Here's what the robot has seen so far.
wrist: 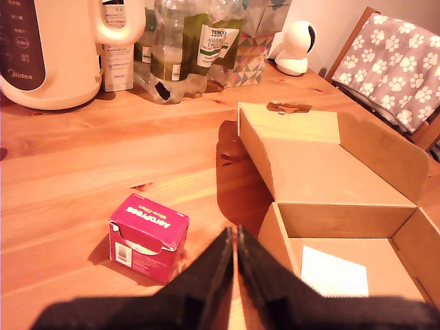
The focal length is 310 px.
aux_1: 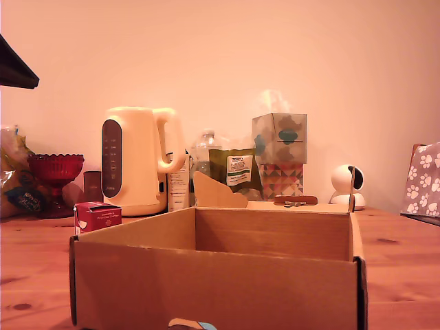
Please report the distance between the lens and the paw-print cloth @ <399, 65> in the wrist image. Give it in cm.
The photo places the paw-print cloth @ <399, 65> in the wrist image at a depth of 97.5 centimeters.
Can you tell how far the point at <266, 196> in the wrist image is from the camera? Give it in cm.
The range from the camera to the point at <266, 196> in the wrist image is 44.0 centimeters.
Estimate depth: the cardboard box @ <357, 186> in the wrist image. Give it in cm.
The estimated depth of the cardboard box @ <357, 186> in the wrist image from the camera is 45.2 centimeters.
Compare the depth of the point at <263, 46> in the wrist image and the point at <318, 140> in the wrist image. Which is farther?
In terms of distance to the camera, between the point at <263, 46> in the wrist image and the point at <318, 140> in the wrist image the larger belongs to the point at <263, 46> in the wrist image.
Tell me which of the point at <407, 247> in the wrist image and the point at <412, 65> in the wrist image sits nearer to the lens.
For the point at <407, 247> in the wrist image versus the point at <412, 65> in the wrist image, closer to the camera is the point at <407, 247> in the wrist image.
